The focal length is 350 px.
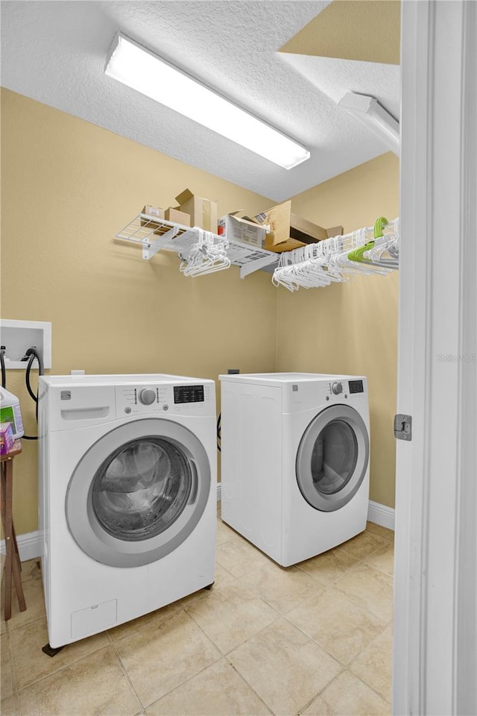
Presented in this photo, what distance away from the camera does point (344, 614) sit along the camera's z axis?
1.47 meters

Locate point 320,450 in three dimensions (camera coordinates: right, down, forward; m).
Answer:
(0.47, 0.53, 1.98)

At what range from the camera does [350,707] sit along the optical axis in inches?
42.1

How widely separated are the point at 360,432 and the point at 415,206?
153 cm

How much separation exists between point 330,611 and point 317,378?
1091mm

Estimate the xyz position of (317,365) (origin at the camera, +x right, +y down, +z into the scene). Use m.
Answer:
(0.60, 0.05, 2.65)

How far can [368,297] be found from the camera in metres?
2.33

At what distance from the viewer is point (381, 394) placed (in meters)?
2.27

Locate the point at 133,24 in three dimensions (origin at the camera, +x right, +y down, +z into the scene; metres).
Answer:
(-0.44, -1.38, 1.43)

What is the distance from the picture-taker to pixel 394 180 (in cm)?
220

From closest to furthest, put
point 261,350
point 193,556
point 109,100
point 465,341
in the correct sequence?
point 465,341, point 193,556, point 109,100, point 261,350

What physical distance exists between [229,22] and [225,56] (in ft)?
0.52

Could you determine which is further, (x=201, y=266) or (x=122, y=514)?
(x=201, y=266)

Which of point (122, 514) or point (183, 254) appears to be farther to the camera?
point (183, 254)

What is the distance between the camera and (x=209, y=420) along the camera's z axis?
60.9 inches

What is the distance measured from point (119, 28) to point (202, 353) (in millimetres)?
1733

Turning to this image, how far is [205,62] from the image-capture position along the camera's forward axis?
160 centimetres

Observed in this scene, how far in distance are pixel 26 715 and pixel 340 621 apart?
3.68 feet

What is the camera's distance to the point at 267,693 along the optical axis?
1118 millimetres

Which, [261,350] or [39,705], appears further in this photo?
[261,350]

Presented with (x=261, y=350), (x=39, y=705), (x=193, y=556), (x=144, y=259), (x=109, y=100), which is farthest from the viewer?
(x=261, y=350)

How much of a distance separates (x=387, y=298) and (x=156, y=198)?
5.41ft

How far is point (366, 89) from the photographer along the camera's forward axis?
1711 mm
